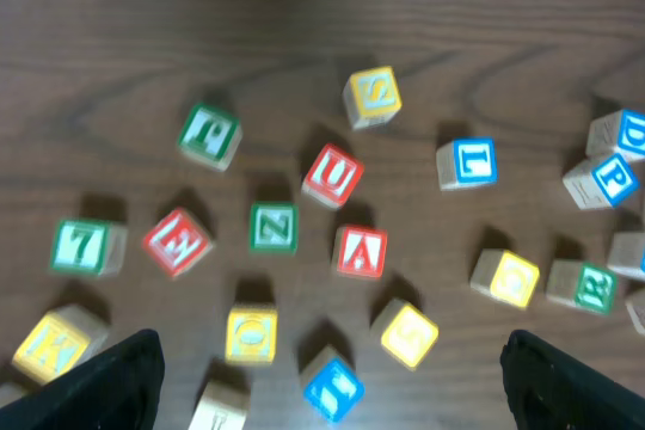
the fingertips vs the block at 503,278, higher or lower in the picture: lower
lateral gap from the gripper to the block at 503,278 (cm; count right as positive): 11.9
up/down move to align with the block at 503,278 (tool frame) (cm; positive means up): -8.4
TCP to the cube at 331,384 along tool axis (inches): 4.0
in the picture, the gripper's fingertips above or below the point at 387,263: below
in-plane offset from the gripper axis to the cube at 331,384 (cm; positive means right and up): (0.1, -13.1)
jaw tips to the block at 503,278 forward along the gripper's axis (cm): 14.9
